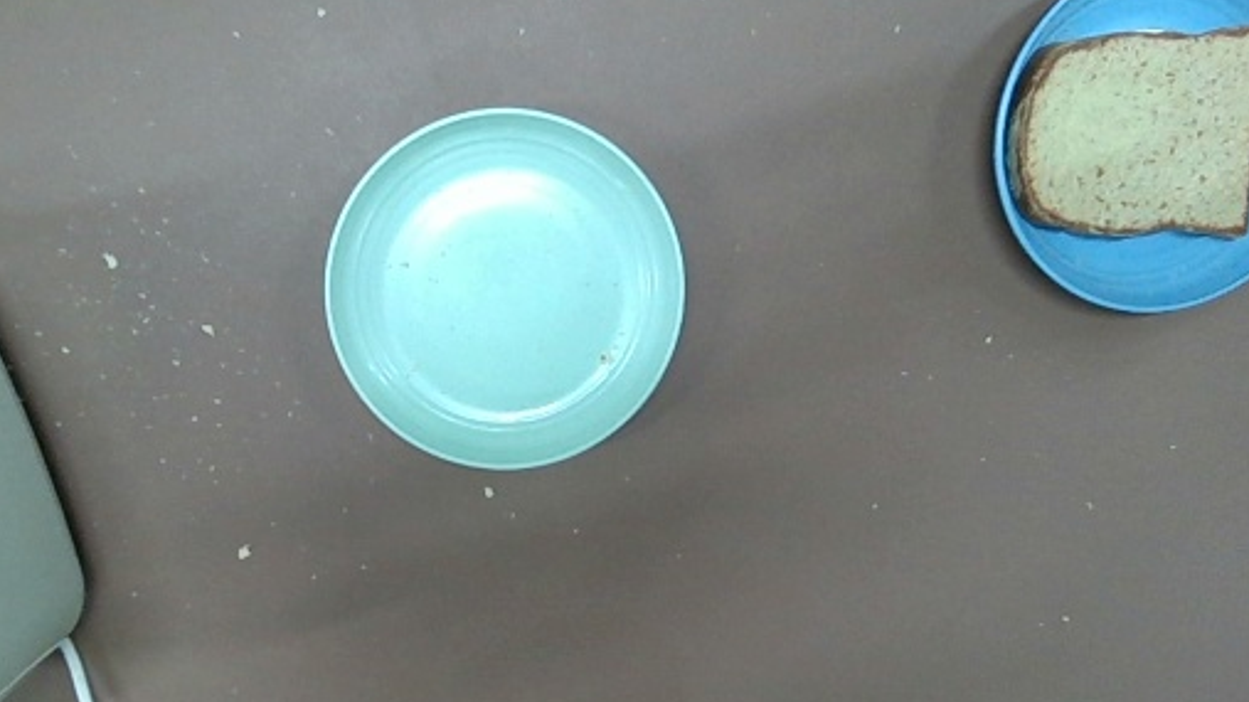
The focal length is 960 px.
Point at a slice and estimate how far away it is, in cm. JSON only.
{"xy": [1134, 124], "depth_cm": 52.2}
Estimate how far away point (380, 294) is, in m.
0.540
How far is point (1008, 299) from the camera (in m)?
0.564
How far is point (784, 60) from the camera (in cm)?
53.2
